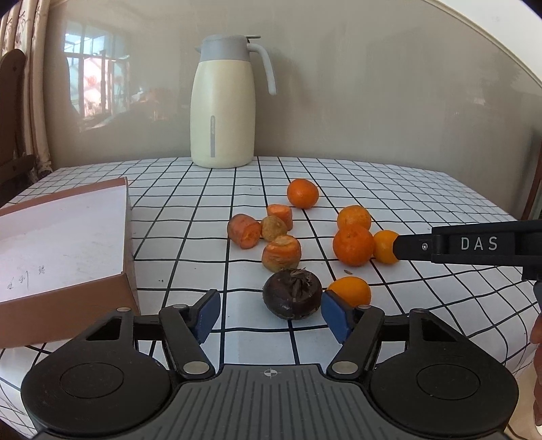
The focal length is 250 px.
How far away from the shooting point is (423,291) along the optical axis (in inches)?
7.90

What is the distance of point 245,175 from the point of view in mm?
446

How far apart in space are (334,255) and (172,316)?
0.626 feet

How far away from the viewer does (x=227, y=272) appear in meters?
0.217

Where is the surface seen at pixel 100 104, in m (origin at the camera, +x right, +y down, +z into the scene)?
(-0.443, -0.338, 0.482)

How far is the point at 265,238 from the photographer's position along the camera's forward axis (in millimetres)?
255

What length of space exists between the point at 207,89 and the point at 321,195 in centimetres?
28.3

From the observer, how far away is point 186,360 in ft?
0.205

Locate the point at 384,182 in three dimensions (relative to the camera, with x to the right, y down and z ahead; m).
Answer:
(0.230, -0.105, 0.473)

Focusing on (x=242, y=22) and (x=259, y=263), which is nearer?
(x=259, y=263)

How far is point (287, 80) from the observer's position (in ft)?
1.691

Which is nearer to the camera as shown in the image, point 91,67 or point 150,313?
point 150,313

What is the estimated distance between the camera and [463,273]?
222 millimetres

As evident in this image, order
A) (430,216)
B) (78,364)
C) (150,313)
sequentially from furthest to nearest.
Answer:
(430,216), (150,313), (78,364)

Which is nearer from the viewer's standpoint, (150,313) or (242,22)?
(150,313)

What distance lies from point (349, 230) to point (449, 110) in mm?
689

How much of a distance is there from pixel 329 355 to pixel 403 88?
687 millimetres

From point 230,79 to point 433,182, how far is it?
0.513 m

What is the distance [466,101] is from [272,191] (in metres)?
0.732

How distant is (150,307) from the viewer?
17.3 centimetres

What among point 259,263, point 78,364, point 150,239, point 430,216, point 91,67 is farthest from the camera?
point 91,67

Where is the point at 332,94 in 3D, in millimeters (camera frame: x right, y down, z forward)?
(148, -340, 538)

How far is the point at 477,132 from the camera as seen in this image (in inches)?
23.46
